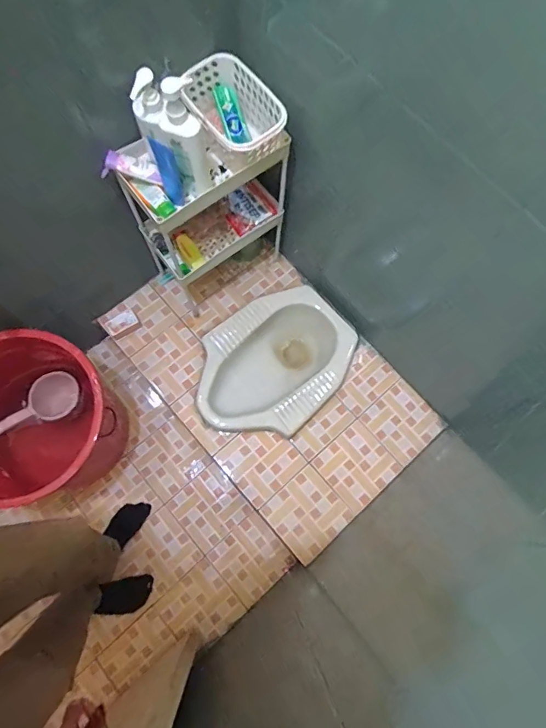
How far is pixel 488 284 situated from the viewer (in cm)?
135.5

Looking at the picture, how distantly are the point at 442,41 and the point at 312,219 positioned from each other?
1.757ft

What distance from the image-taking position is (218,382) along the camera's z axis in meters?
1.317

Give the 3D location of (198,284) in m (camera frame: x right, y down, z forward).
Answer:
(-0.248, -0.262, 1.437)

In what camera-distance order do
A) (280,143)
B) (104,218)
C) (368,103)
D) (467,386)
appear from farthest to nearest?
(467,386)
(104,218)
(368,103)
(280,143)

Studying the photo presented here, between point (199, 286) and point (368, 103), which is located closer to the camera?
point (368, 103)

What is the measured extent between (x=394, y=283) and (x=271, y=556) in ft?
3.158

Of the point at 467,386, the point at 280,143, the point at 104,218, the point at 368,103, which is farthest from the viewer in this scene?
the point at 467,386

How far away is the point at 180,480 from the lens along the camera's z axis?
1.410 metres

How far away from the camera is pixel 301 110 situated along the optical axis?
3.708ft

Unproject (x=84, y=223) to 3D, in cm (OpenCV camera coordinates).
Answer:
(-53.9, -40.1, 123.7)

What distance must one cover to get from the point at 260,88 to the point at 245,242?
14.88 inches

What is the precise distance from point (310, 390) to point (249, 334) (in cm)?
25.4

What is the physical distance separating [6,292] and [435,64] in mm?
1324

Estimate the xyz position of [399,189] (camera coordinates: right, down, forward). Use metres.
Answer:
(0.372, -0.515, 1.278)

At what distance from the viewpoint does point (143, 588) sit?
1.306 metres

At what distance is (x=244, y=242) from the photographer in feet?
3.928

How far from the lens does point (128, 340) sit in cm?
137.1

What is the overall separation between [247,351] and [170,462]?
0.451 m

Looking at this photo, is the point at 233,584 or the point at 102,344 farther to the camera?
the point at 102,344

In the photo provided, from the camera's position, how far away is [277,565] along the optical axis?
4.332ft

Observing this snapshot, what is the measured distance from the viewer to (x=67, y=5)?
771mm

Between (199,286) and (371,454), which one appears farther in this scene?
(199,286)
